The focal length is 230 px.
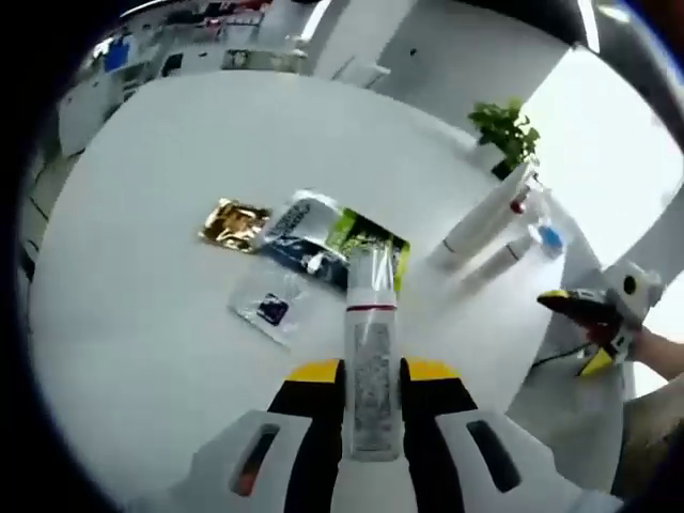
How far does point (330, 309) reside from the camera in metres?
0.20

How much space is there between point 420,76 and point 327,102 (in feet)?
8.36

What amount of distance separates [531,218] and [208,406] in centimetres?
94.0

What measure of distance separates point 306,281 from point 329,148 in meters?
0.27

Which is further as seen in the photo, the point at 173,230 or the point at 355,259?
the point at 173,230

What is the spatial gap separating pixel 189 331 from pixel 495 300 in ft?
1.31

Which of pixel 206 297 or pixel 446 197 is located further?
pixel 446 197

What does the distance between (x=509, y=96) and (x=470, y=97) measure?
1.514 ft

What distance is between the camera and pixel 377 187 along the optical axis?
35.0 centimetres

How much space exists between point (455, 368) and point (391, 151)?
45.3cm

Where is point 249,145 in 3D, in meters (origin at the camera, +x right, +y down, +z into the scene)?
(-0.177, -0.180, 0.282)

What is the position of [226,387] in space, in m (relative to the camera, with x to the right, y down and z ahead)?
(-0.102, 0.092, 0.125)

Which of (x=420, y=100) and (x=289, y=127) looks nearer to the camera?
(x=289, y=127)

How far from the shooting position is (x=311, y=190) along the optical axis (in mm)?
280

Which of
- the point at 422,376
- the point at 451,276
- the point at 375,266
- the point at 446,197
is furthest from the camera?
the point at 446,197

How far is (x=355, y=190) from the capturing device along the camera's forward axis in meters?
0.32

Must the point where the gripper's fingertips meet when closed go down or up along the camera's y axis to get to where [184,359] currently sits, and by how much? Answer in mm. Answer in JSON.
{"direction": "down", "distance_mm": 23}

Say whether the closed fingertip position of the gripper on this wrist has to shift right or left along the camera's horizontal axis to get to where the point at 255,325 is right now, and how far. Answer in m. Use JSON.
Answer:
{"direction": "left", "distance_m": 0.085}

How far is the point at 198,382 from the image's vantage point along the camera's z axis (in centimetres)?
11.6

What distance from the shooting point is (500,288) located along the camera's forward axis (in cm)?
35.3

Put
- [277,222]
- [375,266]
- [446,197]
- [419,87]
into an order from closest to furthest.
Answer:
[375,266], [277,222], [446,197], [419,87]

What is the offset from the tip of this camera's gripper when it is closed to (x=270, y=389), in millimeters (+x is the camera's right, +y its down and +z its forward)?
(-68, 45, 16)

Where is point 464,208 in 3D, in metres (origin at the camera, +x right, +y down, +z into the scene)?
(0.225, -0.121, 0.465)

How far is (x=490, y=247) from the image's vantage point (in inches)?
16.47

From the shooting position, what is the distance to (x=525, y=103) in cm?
143.9

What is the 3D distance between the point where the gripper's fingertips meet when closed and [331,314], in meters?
0.08

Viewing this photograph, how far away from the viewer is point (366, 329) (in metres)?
0.10
